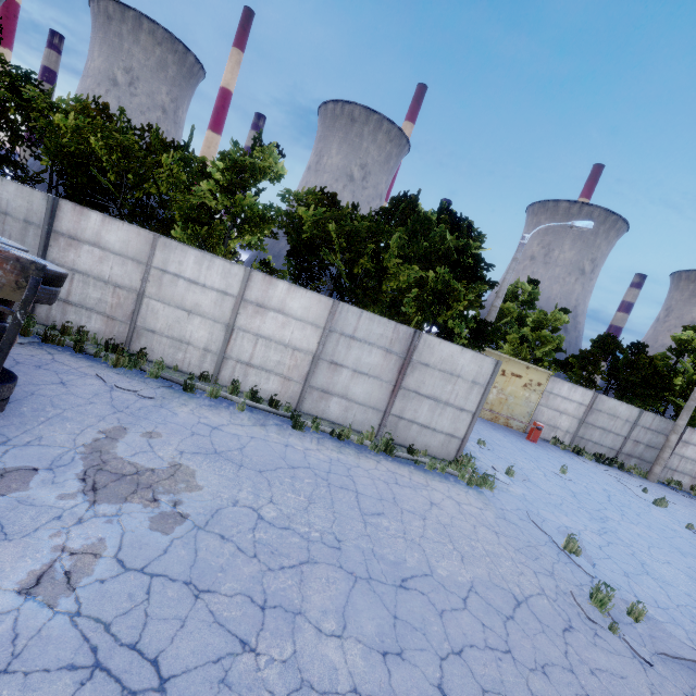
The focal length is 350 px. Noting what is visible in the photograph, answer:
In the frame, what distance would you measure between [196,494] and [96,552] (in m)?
1.70

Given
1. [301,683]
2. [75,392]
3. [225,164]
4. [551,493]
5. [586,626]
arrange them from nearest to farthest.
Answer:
[301,683] → [586,626] → [75,392] → [225,164] → [551,493]

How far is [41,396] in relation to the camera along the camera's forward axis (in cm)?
701

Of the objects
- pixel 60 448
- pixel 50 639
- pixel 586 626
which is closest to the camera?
pixel 50 639

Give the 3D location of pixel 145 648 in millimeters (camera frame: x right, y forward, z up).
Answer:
(-2055, 3525, -3046)

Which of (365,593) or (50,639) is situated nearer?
(50,639)

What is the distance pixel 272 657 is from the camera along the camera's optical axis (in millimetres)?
3875

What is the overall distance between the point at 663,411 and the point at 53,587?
109 ft

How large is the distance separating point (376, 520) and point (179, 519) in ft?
12.2

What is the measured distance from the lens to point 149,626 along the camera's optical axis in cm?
373

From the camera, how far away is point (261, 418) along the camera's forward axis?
9.71 meters

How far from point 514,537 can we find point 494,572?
6.50 feet

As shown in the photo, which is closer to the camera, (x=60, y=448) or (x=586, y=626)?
(x=60, y=448)

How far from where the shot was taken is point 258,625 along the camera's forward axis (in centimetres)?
415

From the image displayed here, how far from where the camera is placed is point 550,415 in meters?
20.6

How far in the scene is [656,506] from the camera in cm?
1562

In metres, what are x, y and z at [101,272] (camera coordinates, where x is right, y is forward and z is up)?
(-7.24, 10.23, 2.22)

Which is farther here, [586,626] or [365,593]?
[586,626]

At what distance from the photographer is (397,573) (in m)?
5.81

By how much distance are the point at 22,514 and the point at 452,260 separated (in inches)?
536

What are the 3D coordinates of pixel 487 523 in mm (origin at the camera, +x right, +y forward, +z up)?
(3435, 8555, -4317)

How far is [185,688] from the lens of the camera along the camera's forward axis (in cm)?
333

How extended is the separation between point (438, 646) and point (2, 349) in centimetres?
760
